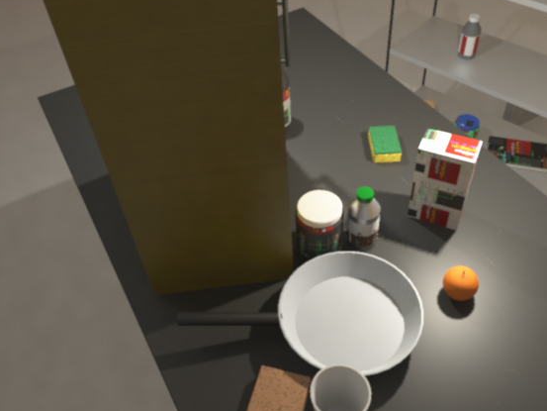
The z-distance from the camera to the bottle at pixel x=363, y=221 is 39.9 inches.
The straight-line distance between the point at x=306, y=186 and the point at x=263, y=26 is 22.5 inches.
In this image, the depth of the cup at pixel x=340, y=398 is roughly 33.9 inches.
